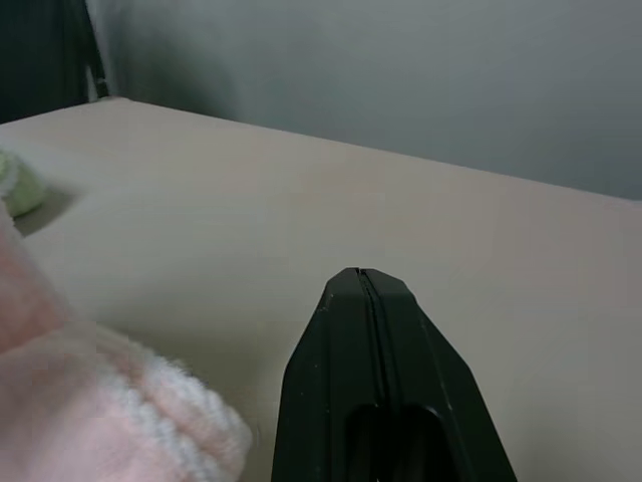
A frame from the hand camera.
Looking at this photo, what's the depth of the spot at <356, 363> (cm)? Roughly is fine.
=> 6
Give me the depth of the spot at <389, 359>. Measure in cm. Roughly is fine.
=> 6
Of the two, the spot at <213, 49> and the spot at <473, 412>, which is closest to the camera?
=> spot at <473, 412>
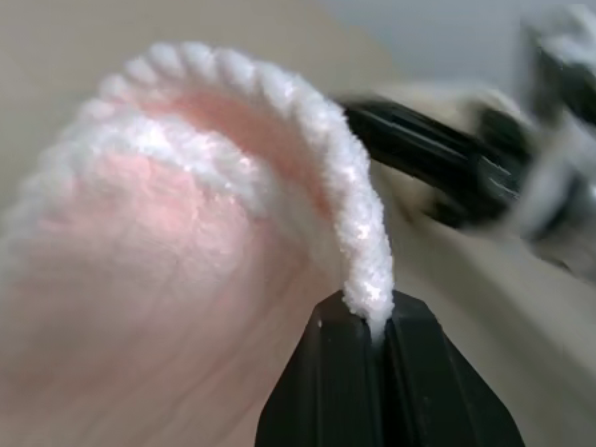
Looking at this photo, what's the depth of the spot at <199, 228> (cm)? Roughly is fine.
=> 12
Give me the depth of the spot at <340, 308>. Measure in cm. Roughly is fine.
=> 8
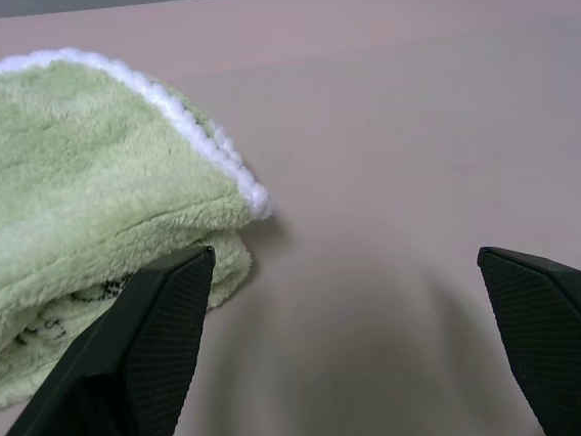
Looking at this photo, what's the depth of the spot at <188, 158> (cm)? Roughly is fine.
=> 14
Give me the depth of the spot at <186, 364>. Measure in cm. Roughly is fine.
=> 8
